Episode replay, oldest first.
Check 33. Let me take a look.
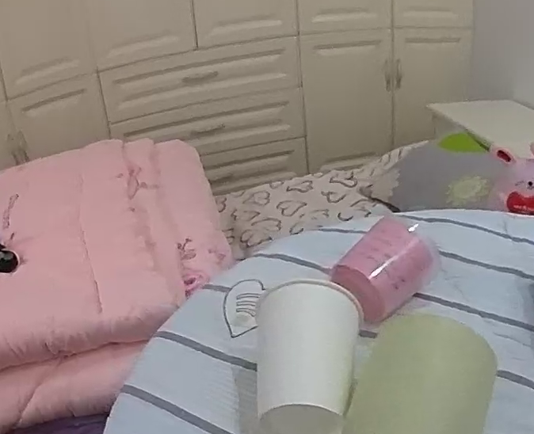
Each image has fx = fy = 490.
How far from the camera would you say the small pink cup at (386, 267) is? 0.35 m
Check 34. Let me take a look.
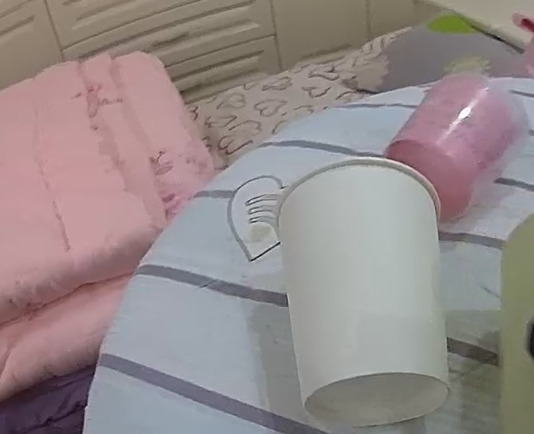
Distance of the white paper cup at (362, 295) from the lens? 0.16 m
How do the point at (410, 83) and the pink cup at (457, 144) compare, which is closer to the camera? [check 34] the pink cup at (457, 144)
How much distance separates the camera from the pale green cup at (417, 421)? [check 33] 0.21 m
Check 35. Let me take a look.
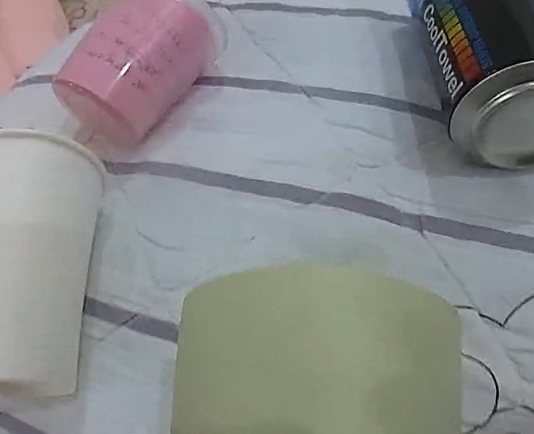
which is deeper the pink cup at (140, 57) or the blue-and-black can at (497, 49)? the pink cup
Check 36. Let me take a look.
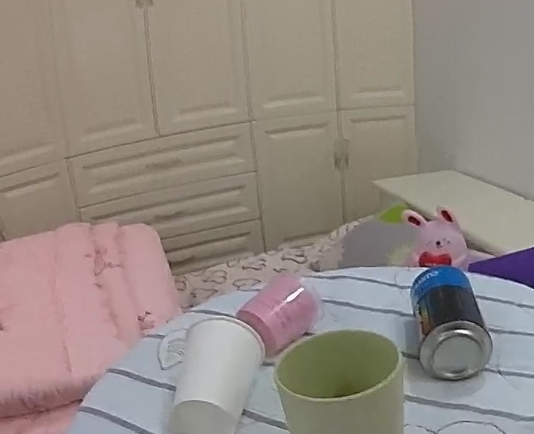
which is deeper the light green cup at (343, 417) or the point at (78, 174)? the point at (78, 174)
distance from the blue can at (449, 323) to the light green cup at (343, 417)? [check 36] 0.17 m
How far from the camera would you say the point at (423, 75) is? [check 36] 2.10 m
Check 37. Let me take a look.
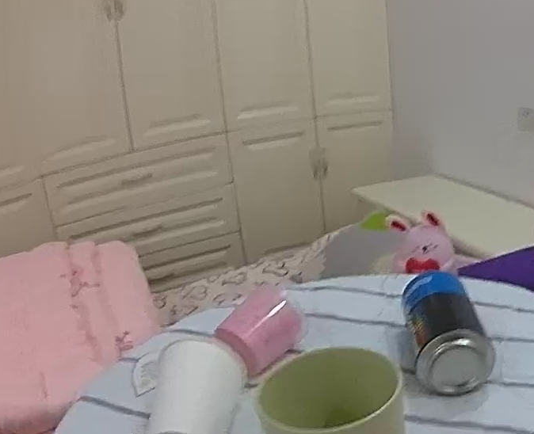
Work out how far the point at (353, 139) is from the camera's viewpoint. 2.21 m
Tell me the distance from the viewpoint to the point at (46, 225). 1.89 m
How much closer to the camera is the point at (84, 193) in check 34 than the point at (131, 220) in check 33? 0.29 m
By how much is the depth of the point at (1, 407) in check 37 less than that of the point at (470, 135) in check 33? 0.74 m
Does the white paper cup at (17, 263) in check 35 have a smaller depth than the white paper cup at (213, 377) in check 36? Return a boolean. true
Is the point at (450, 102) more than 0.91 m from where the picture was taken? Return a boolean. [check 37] true
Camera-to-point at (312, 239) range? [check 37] 2.26 m
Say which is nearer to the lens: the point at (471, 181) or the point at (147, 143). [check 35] the point at (471, 181)
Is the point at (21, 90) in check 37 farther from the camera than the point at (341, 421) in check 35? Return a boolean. true
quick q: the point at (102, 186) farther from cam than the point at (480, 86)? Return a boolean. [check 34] true
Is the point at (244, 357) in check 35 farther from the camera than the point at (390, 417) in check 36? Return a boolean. false
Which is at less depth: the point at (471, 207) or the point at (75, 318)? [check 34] the point at (471, 207)
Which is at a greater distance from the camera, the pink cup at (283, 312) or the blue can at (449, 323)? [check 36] the pink cup
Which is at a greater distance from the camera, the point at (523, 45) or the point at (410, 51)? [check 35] the point at (410, 51)
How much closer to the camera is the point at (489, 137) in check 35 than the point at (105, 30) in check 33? 1.55 m
